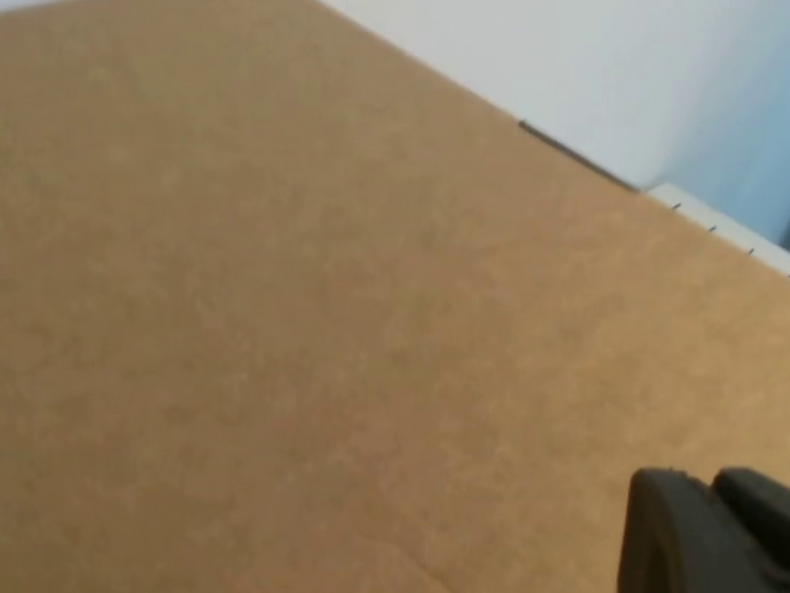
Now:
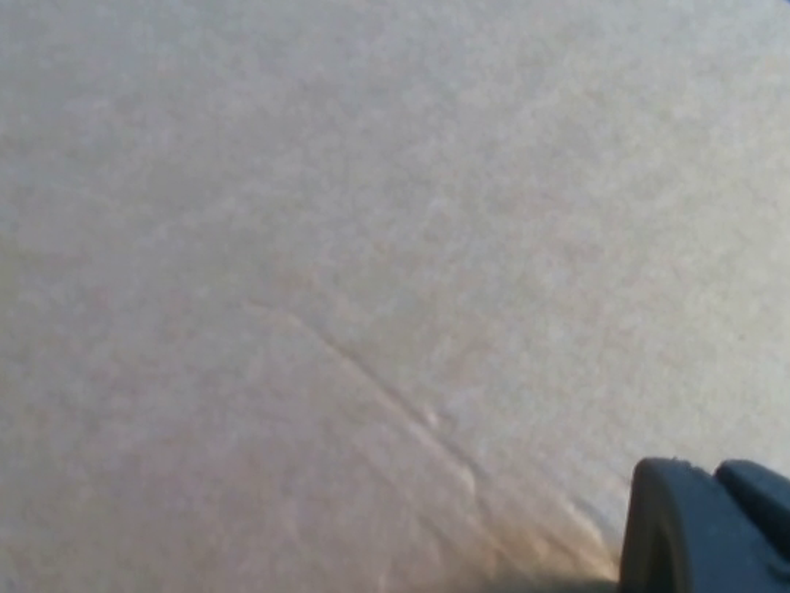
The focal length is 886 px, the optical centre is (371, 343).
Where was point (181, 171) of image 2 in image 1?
[302, 429]
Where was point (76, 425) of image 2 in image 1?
out of view
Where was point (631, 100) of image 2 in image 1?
[655, 361]
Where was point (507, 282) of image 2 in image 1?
[563, 517]
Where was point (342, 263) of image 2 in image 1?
[429, 502]
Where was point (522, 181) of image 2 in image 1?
[569, 431]
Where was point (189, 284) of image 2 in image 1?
[311, 521]
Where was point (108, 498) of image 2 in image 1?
out of view
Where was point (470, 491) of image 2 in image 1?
out of view
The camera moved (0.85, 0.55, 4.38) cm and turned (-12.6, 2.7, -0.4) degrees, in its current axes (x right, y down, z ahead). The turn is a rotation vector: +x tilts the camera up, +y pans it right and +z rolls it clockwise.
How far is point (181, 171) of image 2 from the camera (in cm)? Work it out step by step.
In image 1: (302, 429)
Lens distortion: small
With the camera's turn undone = (302, 429) rotated by (12.6, -2.7, 0.4) degrees = (259, 233)
Parallax in x = 259 − 181 = 78 px
Pixels from centre = 259 − 371 = -112 px
Depth = (focal length × move right − pixels from centre × move ahead) / parallax = (886 × 0.85 − (-112) × 4.38) / 78 = (753.1 − (-490.56)) / 78 = 1243.66 / 78 = 15.9 cm
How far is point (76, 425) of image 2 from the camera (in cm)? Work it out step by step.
In image 1: out of view, so can't triangulate
Depth ≈ 13.1 cm
